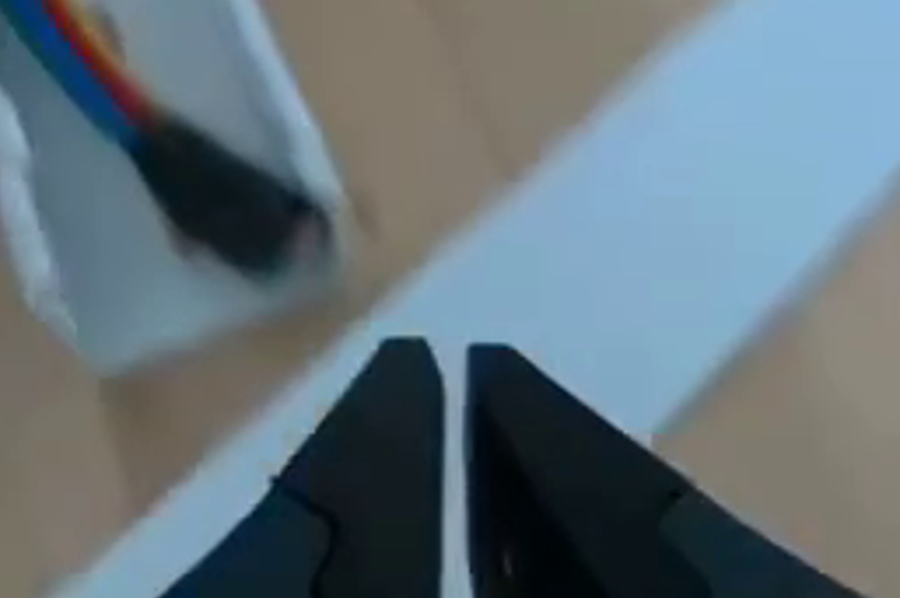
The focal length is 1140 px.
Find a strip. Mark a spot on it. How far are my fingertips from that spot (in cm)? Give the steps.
Where the fingertips would meet: at (432, 390), depth ≈ 10.9 cm
Strip: at (684, 215), depth ≈ 24.3 cm
Forward = object depth − fingertip depth = 24.3 − 10.9 = 13.4 cm
Right of the fingertips ≈ 6.7 cm
Down from the fingertips ≈ -1.4 cm
Total distance = √(forward² + right² + down²) = √(13.4² + 6.7² + (-1.4)²) = 15.0 cm
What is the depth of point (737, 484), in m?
0.22
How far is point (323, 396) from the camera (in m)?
0.22
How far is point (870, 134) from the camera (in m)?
0.25
